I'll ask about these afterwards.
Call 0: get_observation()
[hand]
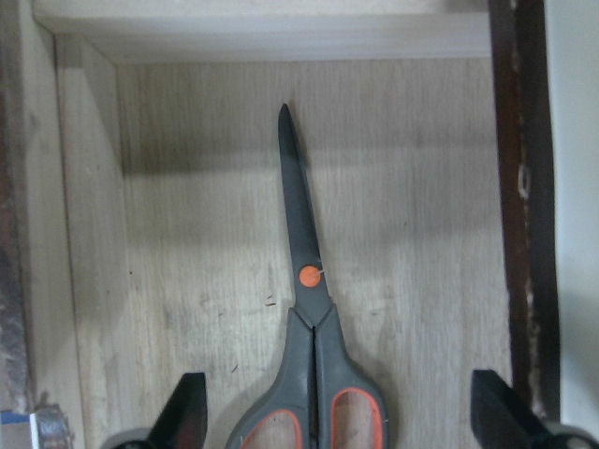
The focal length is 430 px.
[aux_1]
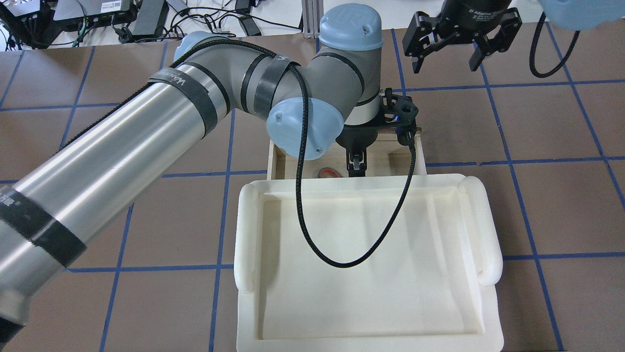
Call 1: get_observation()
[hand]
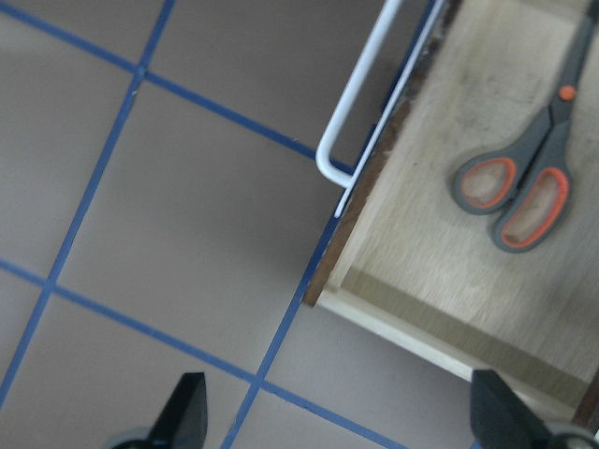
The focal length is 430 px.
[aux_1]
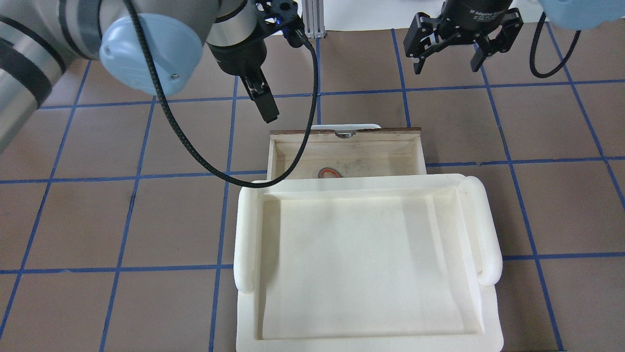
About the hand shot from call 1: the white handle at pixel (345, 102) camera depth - 291 millimetres
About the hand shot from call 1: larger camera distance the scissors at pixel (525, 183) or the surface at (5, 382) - the surface at (5, 382)
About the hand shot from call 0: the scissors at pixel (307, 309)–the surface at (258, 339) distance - 28 millimetres
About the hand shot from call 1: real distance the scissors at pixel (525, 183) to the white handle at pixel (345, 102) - 144 millimetres
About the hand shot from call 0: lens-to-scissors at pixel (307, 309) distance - 206 millimetres
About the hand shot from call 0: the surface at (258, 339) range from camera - 210 millimetres
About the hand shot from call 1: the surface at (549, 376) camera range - 320 millimetres
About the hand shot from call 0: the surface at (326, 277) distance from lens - 210 millimetres
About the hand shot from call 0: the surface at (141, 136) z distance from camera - 200 millimetres
